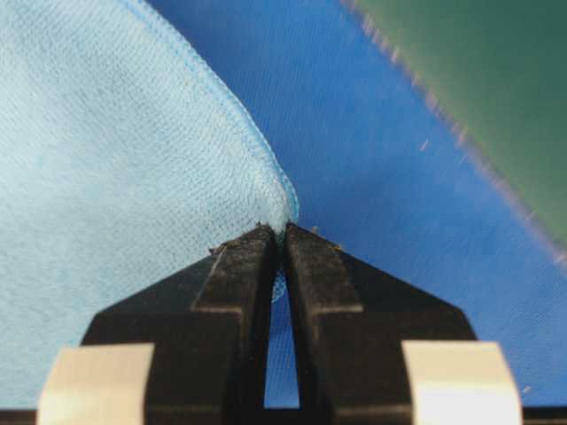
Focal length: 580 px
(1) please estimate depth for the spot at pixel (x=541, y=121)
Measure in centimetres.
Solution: 23.6
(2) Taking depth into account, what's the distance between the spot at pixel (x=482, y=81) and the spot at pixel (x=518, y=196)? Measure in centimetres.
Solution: 5.1
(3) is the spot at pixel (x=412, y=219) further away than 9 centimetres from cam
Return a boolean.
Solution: true
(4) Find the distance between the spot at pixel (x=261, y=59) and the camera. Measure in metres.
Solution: 0.236
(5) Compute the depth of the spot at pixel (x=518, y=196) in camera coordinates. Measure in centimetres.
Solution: 22.7
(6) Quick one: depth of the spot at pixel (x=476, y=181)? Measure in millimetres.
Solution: 228
